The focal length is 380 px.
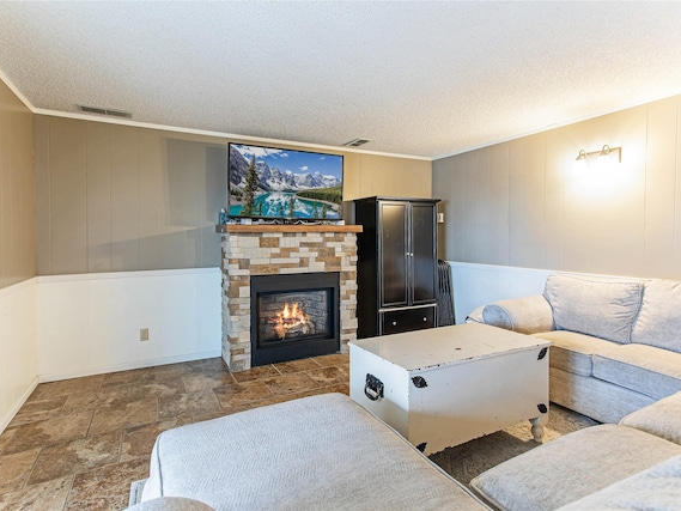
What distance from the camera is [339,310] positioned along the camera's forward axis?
3.99m

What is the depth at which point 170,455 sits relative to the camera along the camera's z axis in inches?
47.8

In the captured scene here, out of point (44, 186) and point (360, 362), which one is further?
point (44, 186)

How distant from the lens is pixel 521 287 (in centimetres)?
403

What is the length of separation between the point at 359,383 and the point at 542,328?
5.92 ft

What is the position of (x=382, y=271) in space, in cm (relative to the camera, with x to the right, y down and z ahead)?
(47, 17, 423)

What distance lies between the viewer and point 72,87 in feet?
8.88

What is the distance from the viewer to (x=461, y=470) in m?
1.99

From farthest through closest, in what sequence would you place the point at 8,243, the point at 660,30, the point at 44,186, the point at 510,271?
the point at 510,271
the point at 44,186
the point at 8,243
the point at 660,30

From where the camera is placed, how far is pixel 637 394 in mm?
2251

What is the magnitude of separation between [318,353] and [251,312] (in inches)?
33.2

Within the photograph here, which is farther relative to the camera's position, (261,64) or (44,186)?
(44,186)

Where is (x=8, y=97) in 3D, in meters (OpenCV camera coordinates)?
(-2.31, -1.10, 2.61)

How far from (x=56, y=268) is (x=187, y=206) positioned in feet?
4.00

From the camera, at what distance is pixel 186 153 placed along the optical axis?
3743 mm

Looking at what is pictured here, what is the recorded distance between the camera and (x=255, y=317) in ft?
11.7

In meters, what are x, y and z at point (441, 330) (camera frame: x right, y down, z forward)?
(0.67, 0.51, 2.54)

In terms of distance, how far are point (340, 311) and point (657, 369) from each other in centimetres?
256

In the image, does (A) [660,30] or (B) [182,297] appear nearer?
(A) [660,30]

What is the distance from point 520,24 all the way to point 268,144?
279 cm

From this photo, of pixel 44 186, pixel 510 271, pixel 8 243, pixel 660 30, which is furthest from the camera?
pixel 510 271

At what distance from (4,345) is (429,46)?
10.7 feet

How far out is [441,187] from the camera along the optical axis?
16.8ft
